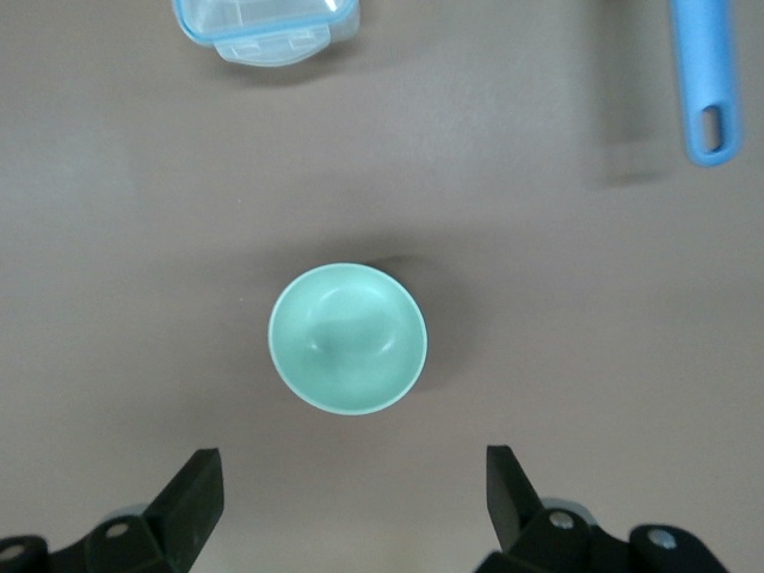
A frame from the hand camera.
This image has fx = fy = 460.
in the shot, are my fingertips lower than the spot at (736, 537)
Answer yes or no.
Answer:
no
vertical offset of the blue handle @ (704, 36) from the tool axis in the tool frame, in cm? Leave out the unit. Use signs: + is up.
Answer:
19.9
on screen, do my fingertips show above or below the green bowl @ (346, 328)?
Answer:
below
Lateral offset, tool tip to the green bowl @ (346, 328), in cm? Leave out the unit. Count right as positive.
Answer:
-2.3
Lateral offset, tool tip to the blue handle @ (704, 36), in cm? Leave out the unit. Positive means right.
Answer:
20.7
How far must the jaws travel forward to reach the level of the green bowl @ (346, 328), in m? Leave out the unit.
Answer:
0.280
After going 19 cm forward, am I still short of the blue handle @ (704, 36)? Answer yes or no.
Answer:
no
